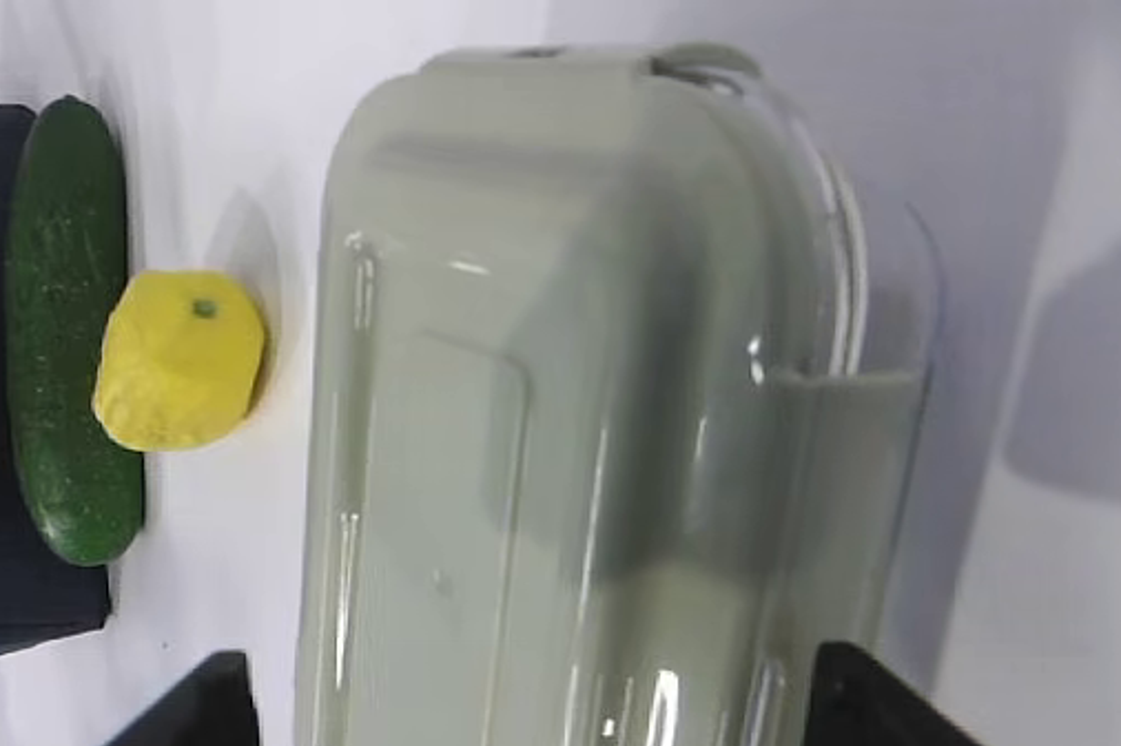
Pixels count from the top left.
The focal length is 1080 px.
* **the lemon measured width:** 0.043 metres.
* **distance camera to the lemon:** 0.304 metres.
